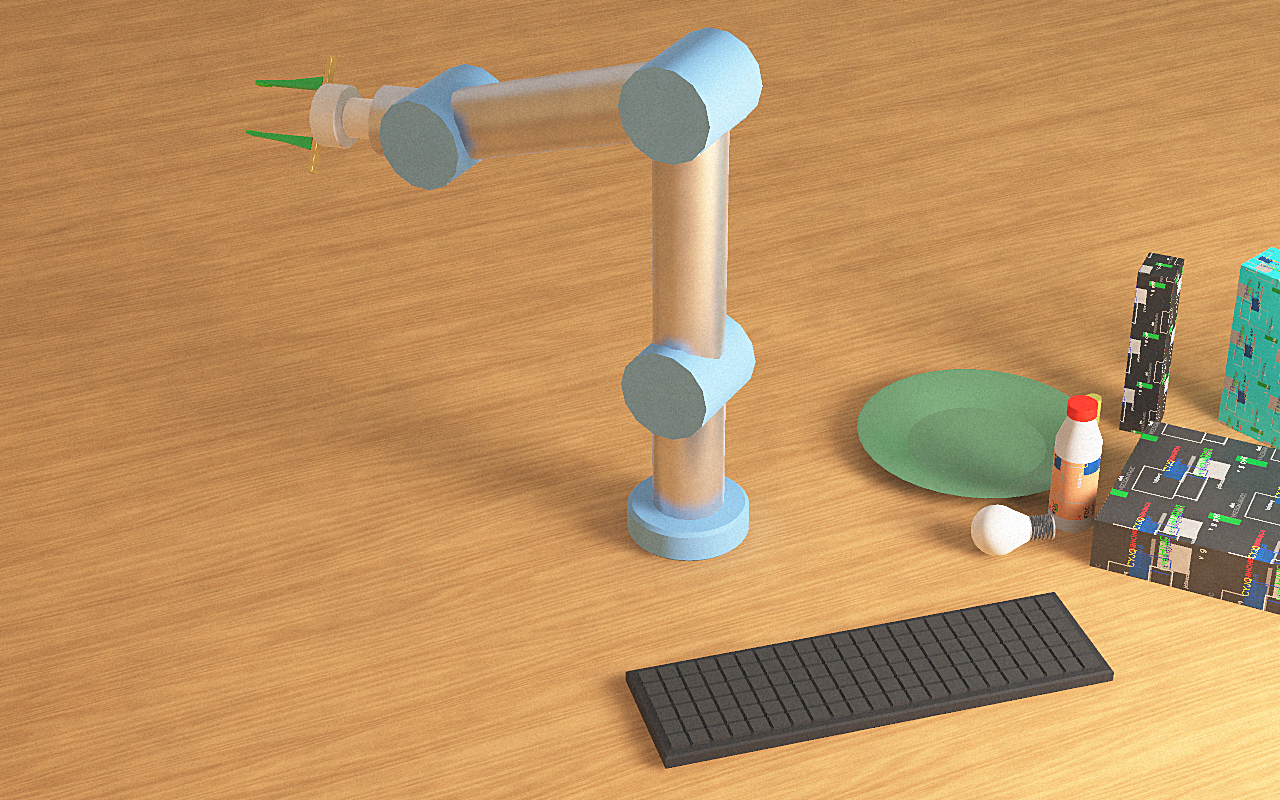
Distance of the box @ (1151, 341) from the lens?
From the look of it, the box @ (1151, 341) is 2.46 m from the camera.
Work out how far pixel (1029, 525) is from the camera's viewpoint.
The distance from the camera to pixel (1029, 525) is 2.31 m.
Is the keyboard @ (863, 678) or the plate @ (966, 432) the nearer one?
Depth-wise, of the keyboard @ (863, 678) and the plate @ (966, 432), the nearer is the keyboard.
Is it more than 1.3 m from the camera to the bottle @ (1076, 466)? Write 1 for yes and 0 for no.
1
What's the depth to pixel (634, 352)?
From the lens, pixel (634, 352) is about 2.68 m away.
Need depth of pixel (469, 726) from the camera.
Pixel (469, 726) sits 2.11 m from the camera.
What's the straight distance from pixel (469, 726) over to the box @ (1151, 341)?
As the crow flies, pixel (469, 726) to the box @ (1151, 341) is 0.86 m.
